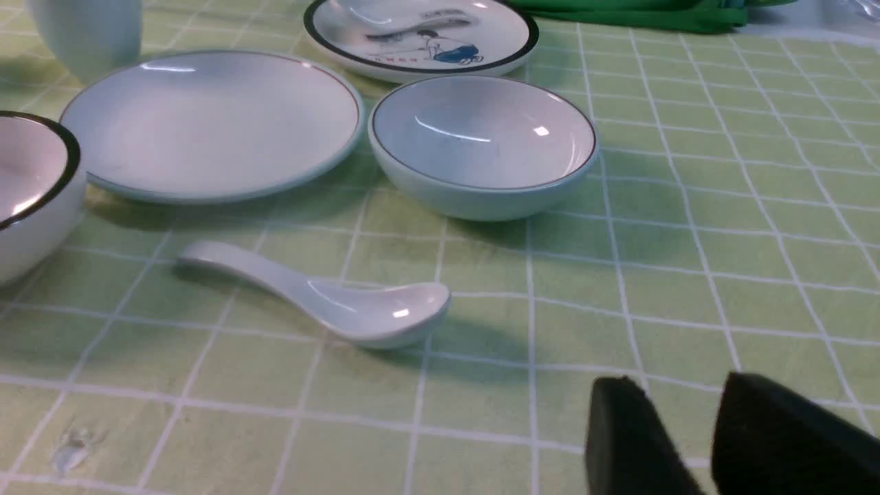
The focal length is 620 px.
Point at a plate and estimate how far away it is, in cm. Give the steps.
Pixel: (487, 47)
Opposite edges: (312, 41), (537, 41)
Span in pixels = 537 − 312 = 225 px
Actual span ≈ 17.5 cm
Depth = focal length × actual span ÷ span in pixels = 620 × 17.5 ÷ 225 = 48.2 cm
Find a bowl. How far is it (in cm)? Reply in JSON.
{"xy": [484, 143], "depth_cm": 40.3}
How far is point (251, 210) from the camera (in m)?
0.350
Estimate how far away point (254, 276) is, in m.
0.297
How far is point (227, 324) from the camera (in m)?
0.287
